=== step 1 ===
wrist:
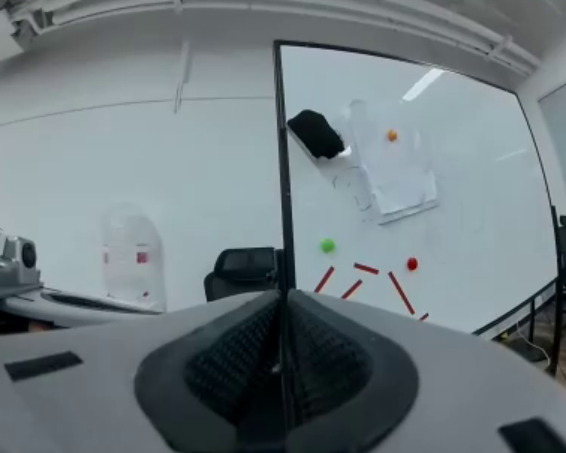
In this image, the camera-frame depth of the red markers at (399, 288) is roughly 50.6 centimetres.
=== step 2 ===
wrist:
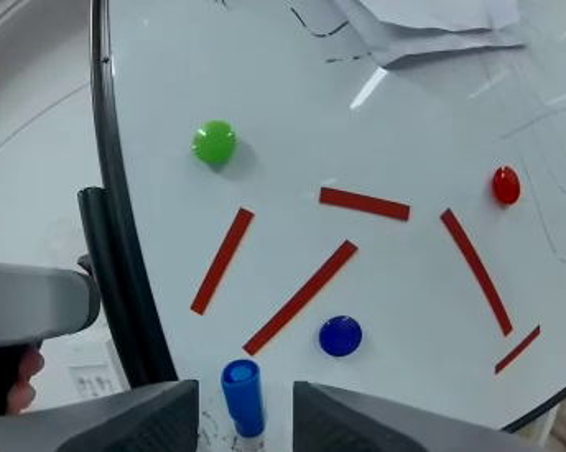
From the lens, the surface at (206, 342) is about 16.0 centimetres away.
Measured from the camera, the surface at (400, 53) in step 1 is 158.6 centimetres away.
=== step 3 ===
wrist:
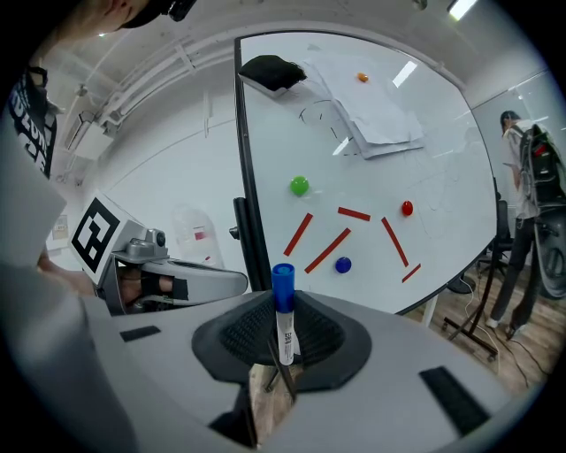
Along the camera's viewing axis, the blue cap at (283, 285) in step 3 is 9.8 centimetres out.
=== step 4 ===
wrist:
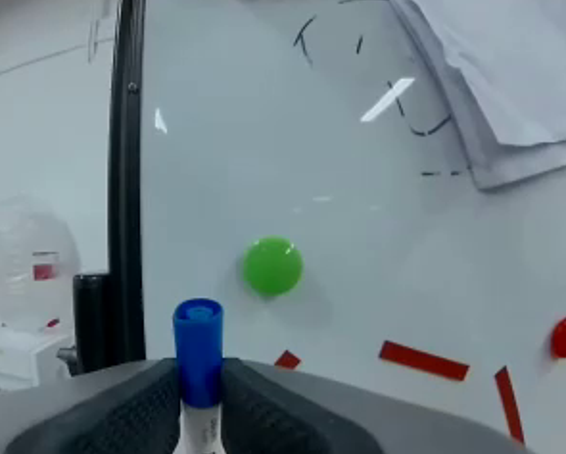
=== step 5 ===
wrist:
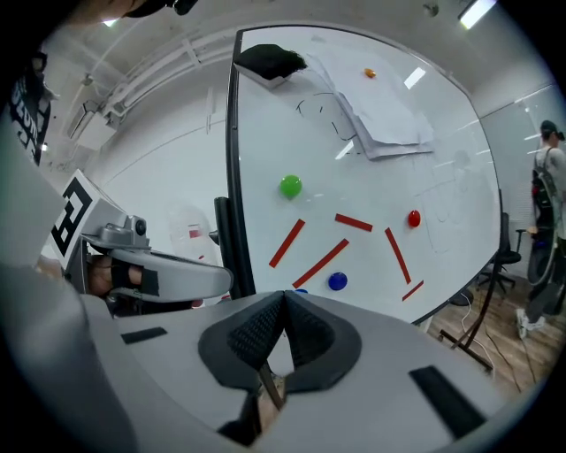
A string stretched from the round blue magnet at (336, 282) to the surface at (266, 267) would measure 10.7 centimetres.
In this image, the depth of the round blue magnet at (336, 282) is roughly 18.3 centimetres.
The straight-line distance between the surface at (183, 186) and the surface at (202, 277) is 142.8 centimetres.
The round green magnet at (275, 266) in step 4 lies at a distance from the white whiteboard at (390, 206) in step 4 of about 7.3 centimetres.
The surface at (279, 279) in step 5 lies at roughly 19.1 centimetres from the camera.
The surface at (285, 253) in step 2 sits 16.4 centimetres from the camera.
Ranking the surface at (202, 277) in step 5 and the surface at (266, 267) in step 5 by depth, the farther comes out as the surface at (266, 267) in step 5.
